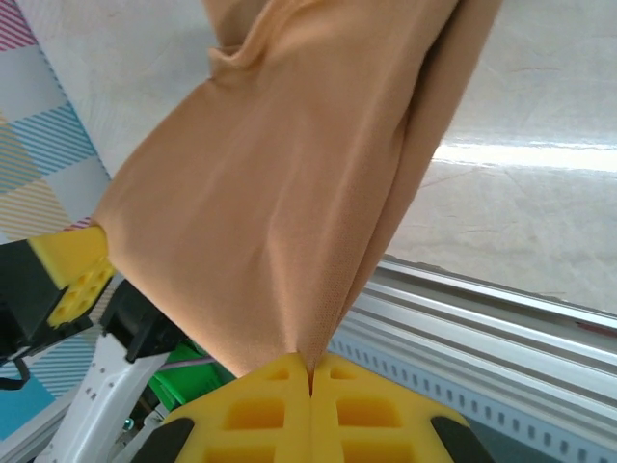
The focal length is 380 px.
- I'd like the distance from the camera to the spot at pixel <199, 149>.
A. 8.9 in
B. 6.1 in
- A. 8.9 in
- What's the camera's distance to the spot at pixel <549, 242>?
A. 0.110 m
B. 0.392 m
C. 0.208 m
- C. 0.208 m
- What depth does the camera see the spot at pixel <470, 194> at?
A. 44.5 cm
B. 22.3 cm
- B. 22.3 cm
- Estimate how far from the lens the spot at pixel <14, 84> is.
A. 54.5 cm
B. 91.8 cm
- A. 54.5 cm
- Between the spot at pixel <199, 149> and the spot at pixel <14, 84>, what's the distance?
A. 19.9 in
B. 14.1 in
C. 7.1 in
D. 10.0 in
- A. 19.9 in
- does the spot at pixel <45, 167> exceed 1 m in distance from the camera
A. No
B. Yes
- A. No
